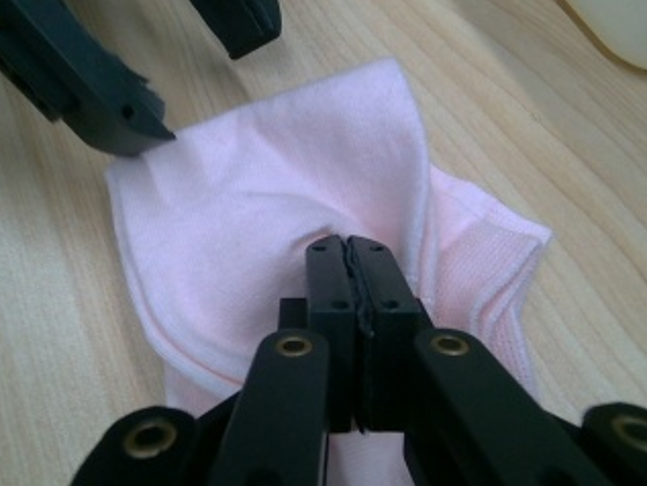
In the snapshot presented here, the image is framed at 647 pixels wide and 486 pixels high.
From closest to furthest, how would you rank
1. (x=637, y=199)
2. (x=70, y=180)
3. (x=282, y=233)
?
(x=282, y=233)
(x=70, y=180)
(x=637, y=199)

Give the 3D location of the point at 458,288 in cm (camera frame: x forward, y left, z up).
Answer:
(10.9, -3.3, -1.1)

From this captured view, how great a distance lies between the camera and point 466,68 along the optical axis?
0.157 meters

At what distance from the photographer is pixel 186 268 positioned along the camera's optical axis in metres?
0.096

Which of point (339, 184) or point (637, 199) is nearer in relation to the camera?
point (339, 184)

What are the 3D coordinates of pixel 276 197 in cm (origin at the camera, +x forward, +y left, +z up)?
(10.6, 1.1, 1.1)

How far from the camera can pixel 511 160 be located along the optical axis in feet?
0.474

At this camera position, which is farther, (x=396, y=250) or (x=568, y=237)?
(x=568, y=237)

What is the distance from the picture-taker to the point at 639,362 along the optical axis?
0.124 metres

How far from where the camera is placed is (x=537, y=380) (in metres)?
0.118

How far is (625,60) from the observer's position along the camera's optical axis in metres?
0.164

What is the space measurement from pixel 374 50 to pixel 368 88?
59mm

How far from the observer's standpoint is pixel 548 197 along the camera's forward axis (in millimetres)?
141

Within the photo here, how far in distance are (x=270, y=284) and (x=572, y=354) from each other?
85 millimetres

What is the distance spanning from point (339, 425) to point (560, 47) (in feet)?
0.540

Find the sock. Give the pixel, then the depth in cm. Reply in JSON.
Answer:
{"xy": [282, 190], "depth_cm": 10.7}

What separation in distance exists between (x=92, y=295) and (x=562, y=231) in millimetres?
135

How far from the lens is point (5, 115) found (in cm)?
12.7
